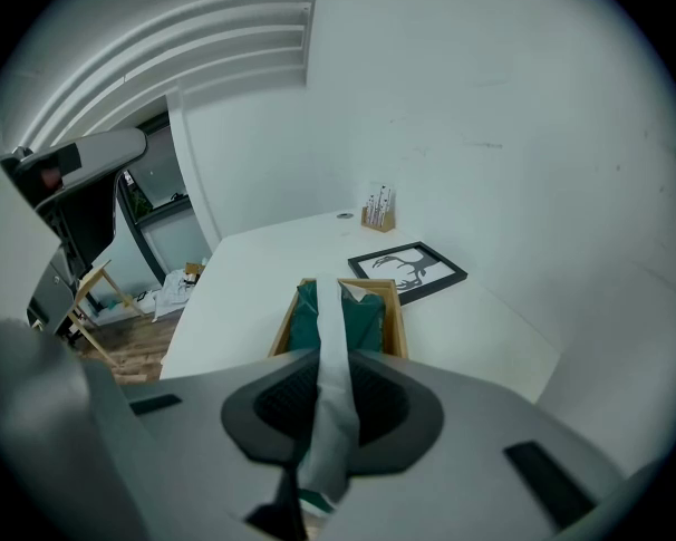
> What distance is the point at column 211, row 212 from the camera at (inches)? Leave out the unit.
40.4
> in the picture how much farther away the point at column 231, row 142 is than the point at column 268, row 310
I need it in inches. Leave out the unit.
22.1
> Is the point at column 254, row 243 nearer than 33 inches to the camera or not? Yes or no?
yes
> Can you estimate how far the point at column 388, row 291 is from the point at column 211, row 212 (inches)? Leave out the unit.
54.4
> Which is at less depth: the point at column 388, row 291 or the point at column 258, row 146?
point at column 388, row 291
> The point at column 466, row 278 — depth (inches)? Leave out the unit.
11.4
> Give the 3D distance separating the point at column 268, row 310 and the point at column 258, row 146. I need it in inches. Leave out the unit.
47.3
